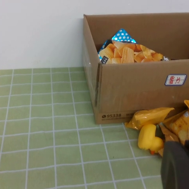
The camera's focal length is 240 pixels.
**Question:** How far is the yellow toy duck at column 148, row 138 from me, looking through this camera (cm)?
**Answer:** 44.1 cm

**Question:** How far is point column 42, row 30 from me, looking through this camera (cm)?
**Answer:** 58.1 cm

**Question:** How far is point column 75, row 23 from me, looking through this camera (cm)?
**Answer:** 58.2 cm

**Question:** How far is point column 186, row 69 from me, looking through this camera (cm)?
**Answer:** 42.9 cm

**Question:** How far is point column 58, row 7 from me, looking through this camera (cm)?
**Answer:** 55.3 cm

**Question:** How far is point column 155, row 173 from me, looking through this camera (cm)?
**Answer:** 41.9 cm

